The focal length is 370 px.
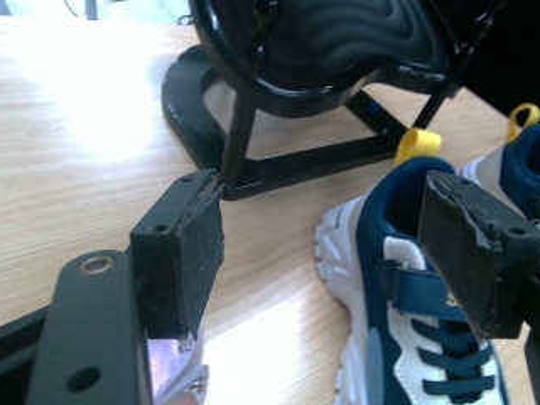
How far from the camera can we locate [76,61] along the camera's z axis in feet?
1.255

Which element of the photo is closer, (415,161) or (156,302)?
(156,302)

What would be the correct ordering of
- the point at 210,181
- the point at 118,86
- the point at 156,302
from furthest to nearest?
the point at 118,86
the point at 210,181
the point at 156,302

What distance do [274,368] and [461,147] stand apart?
0.399m

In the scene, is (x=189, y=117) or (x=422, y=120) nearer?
(x=189, y=117)

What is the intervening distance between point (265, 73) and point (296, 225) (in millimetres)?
123

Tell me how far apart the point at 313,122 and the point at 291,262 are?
0.662 ft

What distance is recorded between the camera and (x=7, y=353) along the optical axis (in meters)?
0.065

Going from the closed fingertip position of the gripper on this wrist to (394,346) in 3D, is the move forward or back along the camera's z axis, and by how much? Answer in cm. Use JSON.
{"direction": "forward", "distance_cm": 7.3}

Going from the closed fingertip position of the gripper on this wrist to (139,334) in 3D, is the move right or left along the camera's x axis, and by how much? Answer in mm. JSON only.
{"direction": "left", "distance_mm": 33}

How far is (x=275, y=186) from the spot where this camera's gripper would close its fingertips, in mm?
214

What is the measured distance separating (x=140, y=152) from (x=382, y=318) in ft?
0.762

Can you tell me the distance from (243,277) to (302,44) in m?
0.176

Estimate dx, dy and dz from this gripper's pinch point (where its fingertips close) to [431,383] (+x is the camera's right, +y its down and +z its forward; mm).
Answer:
(63, 90, 59)

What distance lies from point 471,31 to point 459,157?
0.539 ft

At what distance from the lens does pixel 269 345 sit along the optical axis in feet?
0.737

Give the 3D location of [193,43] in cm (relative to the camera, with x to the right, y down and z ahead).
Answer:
(-9.7, -20.4, 47.5)

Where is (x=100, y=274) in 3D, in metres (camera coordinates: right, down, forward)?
(-0.032, 0.014, 0.071)

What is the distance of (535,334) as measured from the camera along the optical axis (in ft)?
0.220

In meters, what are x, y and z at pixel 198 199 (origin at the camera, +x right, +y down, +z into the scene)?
(-0.018, -0.001, 0.092)

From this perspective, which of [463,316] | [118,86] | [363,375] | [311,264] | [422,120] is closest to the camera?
[463,316]

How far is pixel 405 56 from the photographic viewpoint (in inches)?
12.75

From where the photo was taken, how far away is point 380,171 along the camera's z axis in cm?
38.4

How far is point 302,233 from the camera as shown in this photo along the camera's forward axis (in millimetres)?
295

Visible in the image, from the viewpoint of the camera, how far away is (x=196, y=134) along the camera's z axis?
13.02 inches

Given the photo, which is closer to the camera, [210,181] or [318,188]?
[210,181]

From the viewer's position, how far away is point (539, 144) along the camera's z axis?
311 mm
